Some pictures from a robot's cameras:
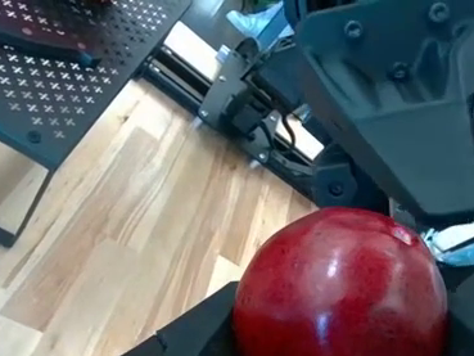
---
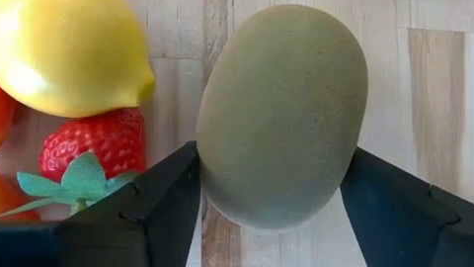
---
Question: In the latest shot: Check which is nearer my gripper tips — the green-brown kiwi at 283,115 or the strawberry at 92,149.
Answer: The green-brown kiwi is nearer.

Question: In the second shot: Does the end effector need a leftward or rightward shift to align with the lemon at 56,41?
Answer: Left for the lemon at 56,41.

